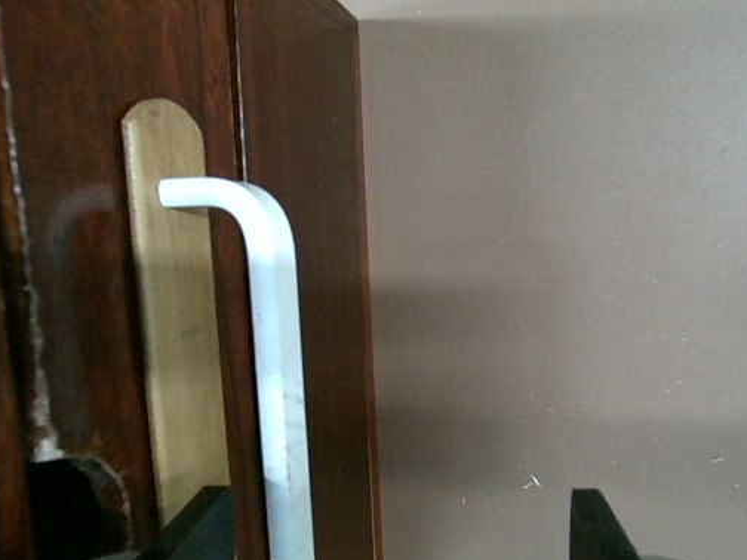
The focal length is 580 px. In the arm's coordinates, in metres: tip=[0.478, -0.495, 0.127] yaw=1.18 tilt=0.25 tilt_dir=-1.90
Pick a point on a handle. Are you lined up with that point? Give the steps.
Handle: pixel (277, 384)
Going straight down, the gripper lands at: (483, 392)
Offset right in the image ≈ -0.030 m
Offset up in the image ≈ 0.042 m
Image right, in the arm's axes = (cos(yaw), sin(yaw)) = (cos(1.18), sin(1.18)) = (0.381, 0.925)
Image up, in the arm's axes = (-sin(yaw), cos(yaw)) = (-0.925, 0.381)
Move = offset right × image right + offset up × image up = -0.030 × (0.381, 0.925) + 0.042 × (-0.925, 0.381) = (-0.050, -0.012) m
Goal = tip + move = (0.478, -0.495) + (-0.050, -0.012) = (0.428, -0.507) m
Length of the move = √((-0.050)² + (-0.012)²) = 0.051 m
Lined up (within 0.02 m)? 0.051 ≥ 0.02, so no
